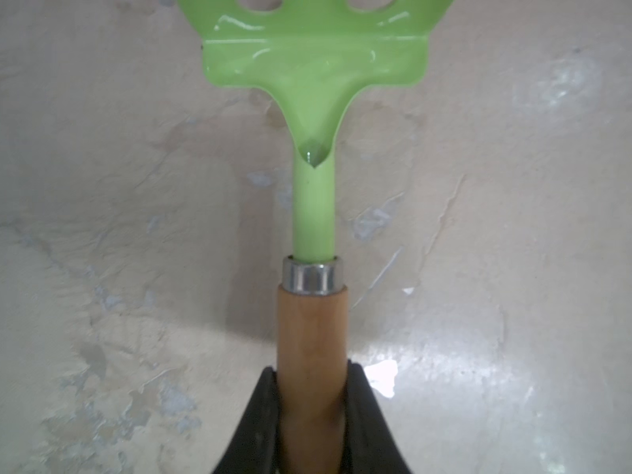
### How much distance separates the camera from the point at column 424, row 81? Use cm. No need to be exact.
~11cm

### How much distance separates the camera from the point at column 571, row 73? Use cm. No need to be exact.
~11cm

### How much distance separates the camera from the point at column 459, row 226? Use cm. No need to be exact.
~12cm

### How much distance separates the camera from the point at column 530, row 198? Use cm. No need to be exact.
~11cm

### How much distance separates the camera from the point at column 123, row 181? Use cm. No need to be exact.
~13cm

